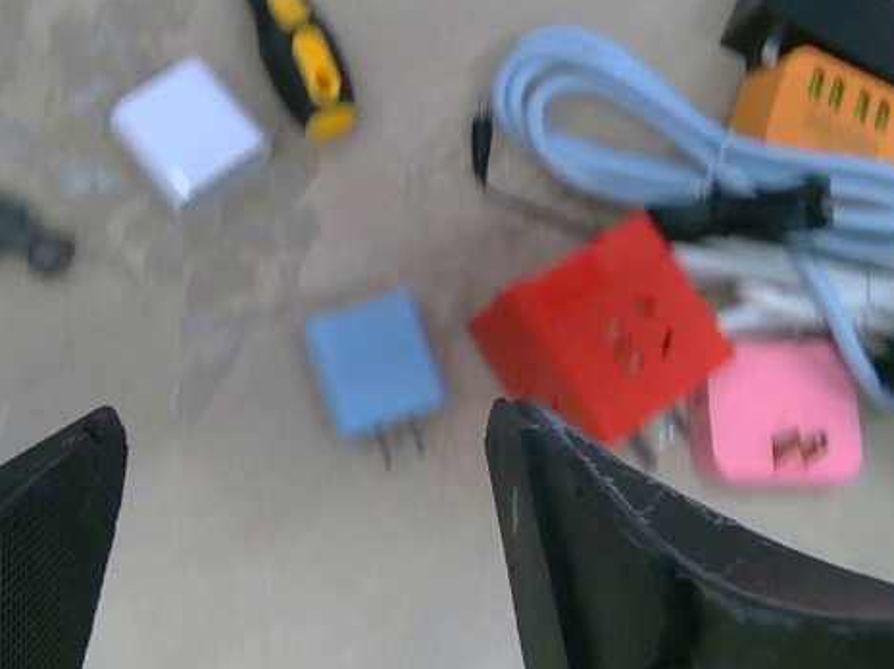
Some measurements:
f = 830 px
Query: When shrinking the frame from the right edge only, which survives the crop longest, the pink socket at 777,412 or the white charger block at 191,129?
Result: the white charger block
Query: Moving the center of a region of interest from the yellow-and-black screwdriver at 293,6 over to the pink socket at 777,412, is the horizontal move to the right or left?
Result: right
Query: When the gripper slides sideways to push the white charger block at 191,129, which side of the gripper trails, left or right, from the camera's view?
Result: right
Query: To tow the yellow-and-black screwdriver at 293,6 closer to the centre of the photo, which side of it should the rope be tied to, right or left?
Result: right
